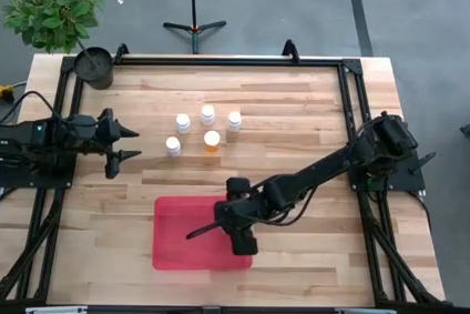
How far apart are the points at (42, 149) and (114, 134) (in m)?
0.16
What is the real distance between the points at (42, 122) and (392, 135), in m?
0.75
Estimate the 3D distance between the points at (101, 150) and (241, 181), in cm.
35.9
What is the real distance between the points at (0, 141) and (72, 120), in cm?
17.0
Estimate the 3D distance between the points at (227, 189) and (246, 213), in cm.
17.4
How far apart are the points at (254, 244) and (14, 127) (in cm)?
61.3
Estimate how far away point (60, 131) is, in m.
0.79
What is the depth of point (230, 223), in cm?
73.2
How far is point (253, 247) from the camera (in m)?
0.83
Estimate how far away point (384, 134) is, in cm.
68.1
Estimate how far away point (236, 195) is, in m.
0.89
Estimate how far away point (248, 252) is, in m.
0.82
